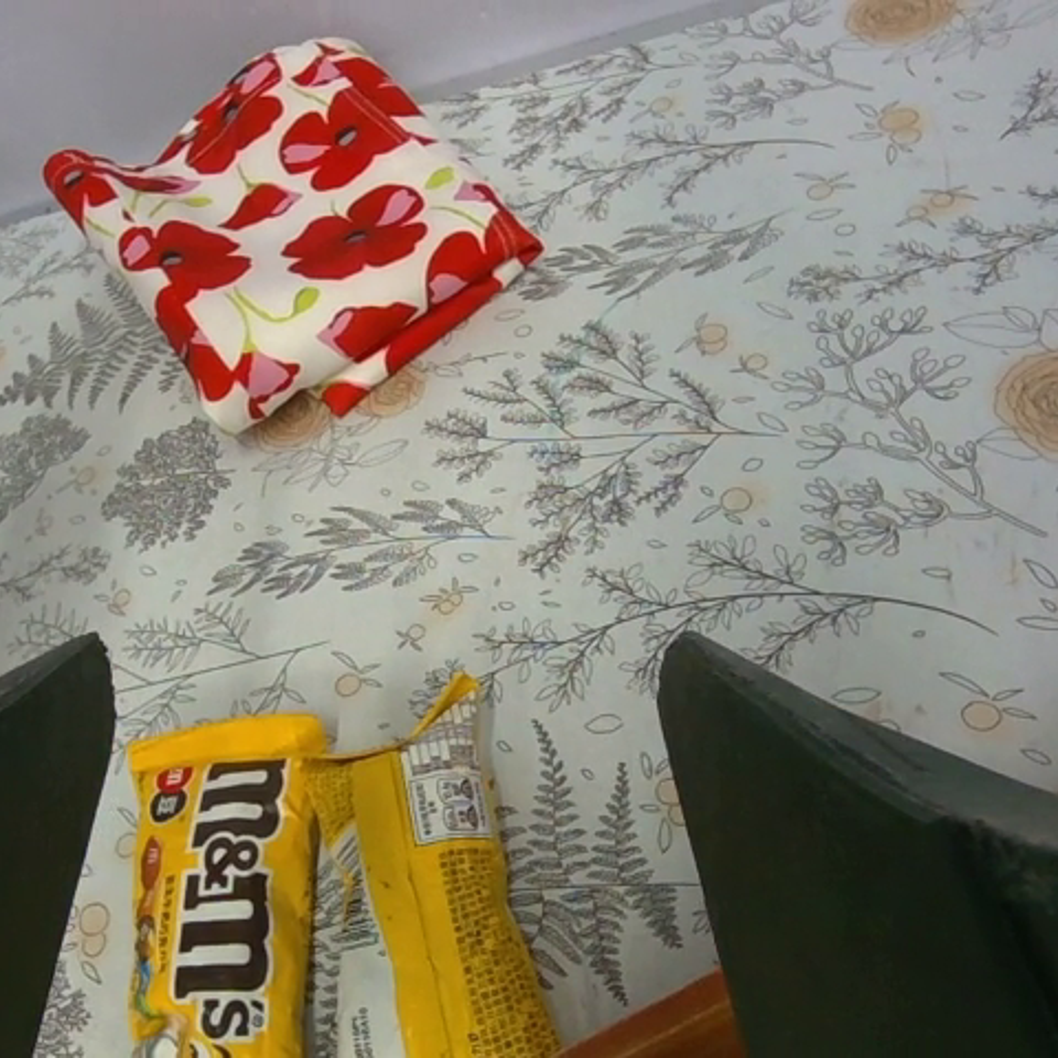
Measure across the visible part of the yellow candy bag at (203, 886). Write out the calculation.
Physical size ≈ 5.2 cm
Edge pixels: (135, 886), (311, 886)
Size in the image = 311 - 135 = 176 px
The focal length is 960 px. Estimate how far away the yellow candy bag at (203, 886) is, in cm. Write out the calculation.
Depth = focal length * physical size / size in the image = 960 * 5.2 / 176 = 28.4 cm
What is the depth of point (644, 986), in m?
0.234
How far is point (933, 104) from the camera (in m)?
0.348
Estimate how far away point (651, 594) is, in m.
0.288
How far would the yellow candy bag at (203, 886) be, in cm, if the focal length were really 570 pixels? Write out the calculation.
Depth = focal length * physical size / size in the image = 570 * 5.2 / 176 = 16.8 cm
